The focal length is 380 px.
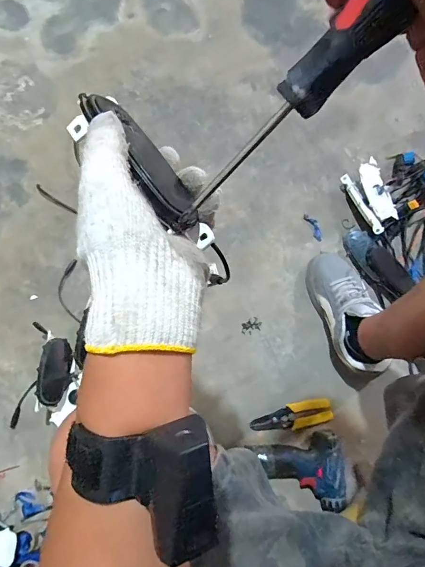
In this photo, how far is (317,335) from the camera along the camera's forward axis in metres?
0.804

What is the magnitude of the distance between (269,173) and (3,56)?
72.6 centimetres

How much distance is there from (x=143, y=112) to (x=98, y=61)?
0.189 metres

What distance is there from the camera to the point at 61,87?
3.001 ft

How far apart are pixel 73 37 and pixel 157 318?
1.039 m

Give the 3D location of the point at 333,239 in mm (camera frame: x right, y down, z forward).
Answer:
(269, -97, 834)

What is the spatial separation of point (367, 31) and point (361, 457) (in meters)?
0.762

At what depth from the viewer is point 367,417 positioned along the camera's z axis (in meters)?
0.767

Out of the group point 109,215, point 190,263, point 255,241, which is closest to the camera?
point 109,215

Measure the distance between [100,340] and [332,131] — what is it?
893mm

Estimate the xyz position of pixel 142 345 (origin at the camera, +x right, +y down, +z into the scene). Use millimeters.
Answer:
(-39, 34, 209)

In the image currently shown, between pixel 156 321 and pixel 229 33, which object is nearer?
pixel 156 321

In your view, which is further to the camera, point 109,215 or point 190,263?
point 190,263

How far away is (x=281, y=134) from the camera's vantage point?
0.897m

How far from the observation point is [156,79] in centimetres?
93.2

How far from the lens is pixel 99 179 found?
0.709 feet

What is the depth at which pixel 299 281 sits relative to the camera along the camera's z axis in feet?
2.714

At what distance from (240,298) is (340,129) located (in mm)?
482

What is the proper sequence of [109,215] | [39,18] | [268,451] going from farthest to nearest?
[39,18]
[268,451]
[109,215]

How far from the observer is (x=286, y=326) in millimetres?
815

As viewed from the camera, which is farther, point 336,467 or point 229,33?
point 229,33

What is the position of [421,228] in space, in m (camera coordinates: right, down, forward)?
(0.471, -0.124, 0.845)

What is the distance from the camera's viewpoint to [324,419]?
29.70 inches
